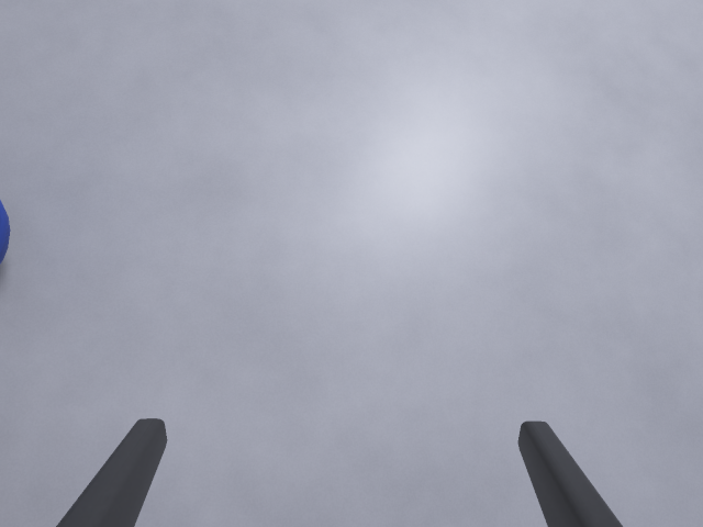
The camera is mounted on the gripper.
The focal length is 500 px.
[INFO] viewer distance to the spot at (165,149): 247 mm
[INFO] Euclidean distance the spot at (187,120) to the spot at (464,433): 204 mm
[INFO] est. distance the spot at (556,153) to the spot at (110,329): 247 mm
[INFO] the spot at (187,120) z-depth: 254 mm
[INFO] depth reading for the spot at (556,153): 281 mm
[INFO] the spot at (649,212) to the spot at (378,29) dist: 185 mm
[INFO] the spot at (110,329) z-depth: 218 mm
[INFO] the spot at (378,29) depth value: 290 mm
